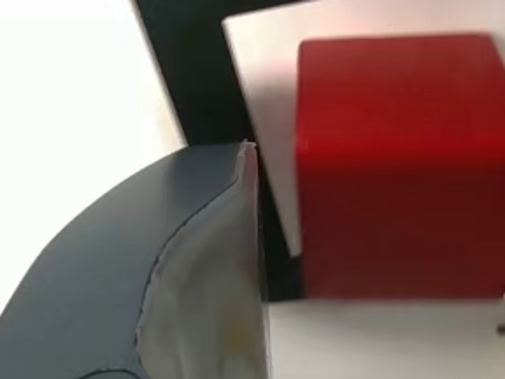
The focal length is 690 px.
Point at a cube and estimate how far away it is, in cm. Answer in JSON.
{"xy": [412, 165], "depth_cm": 11.7}
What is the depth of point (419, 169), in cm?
11.7
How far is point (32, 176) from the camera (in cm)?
17.9
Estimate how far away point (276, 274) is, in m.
0.194
